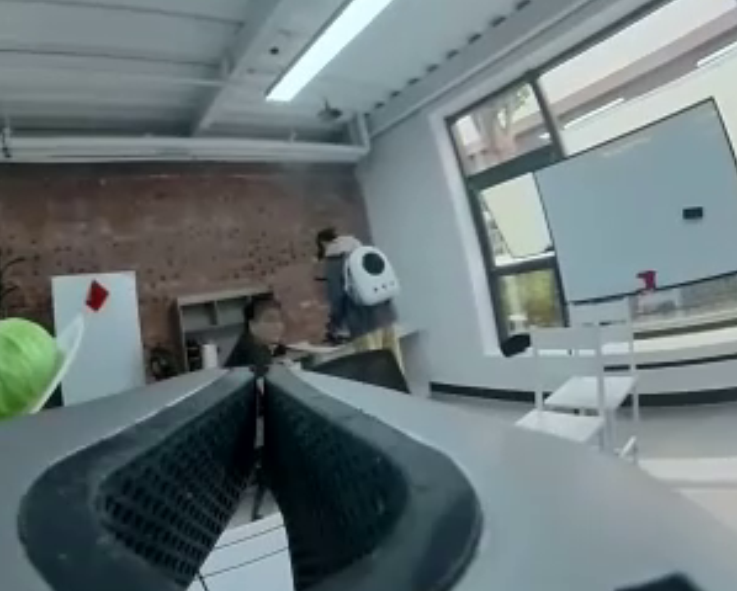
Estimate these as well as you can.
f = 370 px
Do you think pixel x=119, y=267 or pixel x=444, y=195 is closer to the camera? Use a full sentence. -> Looking at pixel x=119, y=267 and pixel x=444, y=195, what sits nearer the lens is pixel x=119, y=267.
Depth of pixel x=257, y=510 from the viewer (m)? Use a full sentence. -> The camera depth at pixel x=257, y=510 is 2.02 m.
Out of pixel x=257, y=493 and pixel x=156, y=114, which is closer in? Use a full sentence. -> Between pixel x=257, y=493 and pixel x=156, y=114, the one that comes first in depth is pixel x=257, y=493.
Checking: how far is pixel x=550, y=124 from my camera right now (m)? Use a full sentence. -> Pixel x=550, y=124 appears at a camera distance of 2.72 m.
